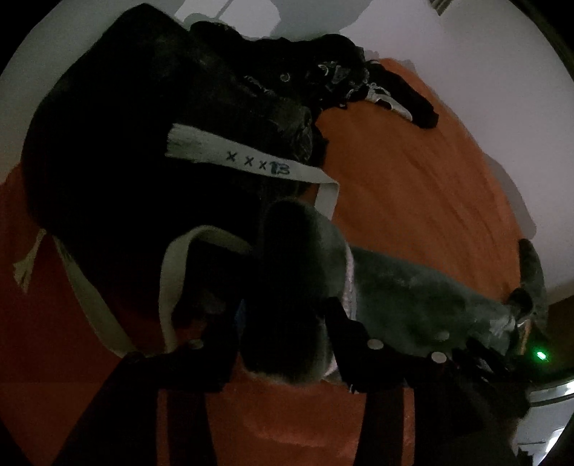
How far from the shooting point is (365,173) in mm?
311

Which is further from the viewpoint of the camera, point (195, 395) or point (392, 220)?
point (392, 220)

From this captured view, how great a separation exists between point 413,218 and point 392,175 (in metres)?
0.079

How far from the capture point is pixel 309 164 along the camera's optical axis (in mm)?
276

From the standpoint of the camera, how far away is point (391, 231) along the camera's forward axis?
284mm

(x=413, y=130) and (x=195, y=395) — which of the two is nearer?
(x=195, y=395)

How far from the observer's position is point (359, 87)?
38.5 centimetres

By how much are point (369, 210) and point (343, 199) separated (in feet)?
0.134

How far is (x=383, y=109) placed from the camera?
41.9 centimetres

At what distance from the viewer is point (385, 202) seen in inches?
11.81

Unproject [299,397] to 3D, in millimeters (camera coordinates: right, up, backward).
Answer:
(13, -158, -170)

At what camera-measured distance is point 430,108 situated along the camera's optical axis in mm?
457

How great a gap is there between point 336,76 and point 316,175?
24.9 centimetres

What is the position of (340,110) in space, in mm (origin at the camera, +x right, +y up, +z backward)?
(102, 232, -366)

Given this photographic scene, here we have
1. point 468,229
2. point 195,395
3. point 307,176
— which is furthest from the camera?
point 468,229

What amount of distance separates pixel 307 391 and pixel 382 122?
18.82 inches

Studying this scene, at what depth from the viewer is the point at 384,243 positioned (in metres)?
0.273
